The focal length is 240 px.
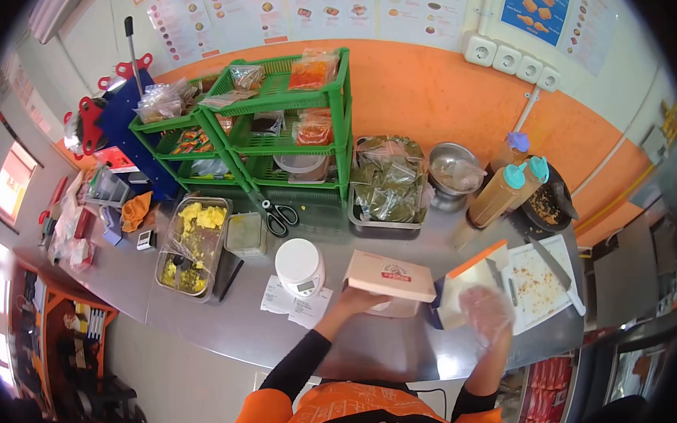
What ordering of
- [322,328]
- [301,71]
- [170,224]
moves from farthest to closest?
1. [170,224]
2. [301,71]
3. [322,328]

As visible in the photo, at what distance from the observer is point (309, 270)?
561 millimetres

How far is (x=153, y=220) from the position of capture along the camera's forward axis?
0.739m

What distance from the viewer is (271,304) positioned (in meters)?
0.544

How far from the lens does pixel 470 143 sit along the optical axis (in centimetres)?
77.3

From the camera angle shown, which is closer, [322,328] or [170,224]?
[322,328]

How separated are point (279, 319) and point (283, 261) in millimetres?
146

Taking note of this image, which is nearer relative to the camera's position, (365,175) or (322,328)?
(322,328)

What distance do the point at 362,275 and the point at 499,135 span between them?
2.367 ft

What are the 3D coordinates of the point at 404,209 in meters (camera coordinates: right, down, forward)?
(0.173, -0.005, 0.609)

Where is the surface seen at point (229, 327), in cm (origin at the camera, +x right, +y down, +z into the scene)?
(-28.0, 29.9, 51.8)

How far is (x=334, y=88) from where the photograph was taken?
0.366 m

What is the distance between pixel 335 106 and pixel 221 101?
223 mm

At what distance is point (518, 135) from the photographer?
19.15 inches

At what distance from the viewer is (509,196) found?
18.13 inches

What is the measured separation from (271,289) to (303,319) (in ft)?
0.364

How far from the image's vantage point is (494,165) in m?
0.607

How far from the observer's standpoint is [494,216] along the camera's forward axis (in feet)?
1.773

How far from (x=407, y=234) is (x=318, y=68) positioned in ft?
1.613

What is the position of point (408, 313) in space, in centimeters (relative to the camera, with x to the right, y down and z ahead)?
(15.9, 22.7, 48.7)

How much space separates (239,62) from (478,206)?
2.413 feet

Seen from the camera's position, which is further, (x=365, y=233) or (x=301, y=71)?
(x=365, y=233)

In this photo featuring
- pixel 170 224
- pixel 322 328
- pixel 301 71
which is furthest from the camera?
pixel 170 224
